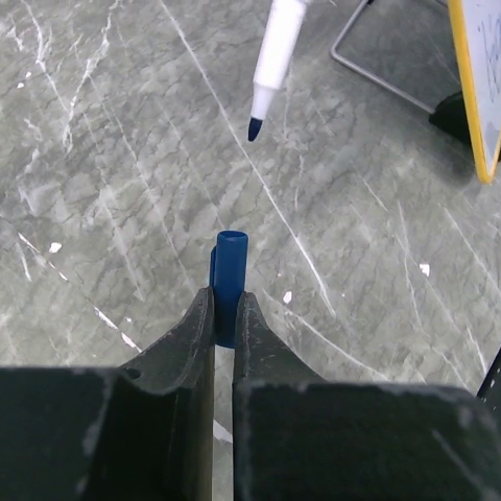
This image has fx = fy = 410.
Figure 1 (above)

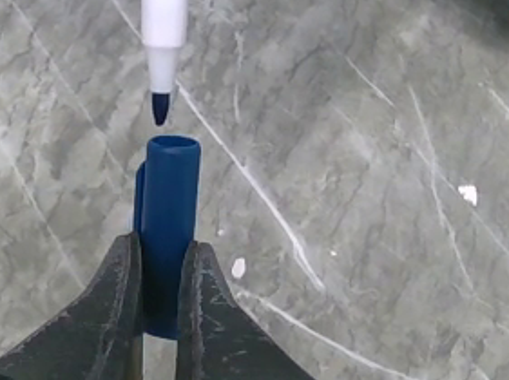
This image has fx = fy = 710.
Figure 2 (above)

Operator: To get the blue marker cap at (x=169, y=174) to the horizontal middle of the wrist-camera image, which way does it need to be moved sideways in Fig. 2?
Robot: right
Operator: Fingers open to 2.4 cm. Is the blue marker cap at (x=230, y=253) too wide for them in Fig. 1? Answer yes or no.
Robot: No.
